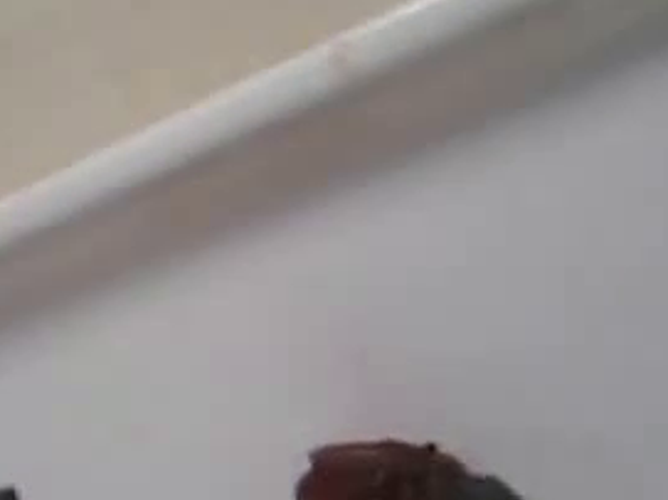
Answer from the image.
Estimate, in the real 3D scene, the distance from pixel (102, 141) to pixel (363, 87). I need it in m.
0.042m
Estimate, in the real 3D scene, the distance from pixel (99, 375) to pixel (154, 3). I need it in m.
0.058m
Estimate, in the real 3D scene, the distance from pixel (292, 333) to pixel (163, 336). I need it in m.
0.020m
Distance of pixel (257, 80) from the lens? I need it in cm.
17.1cm
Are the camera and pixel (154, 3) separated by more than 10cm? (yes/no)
yes
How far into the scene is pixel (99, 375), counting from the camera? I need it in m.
0.188m
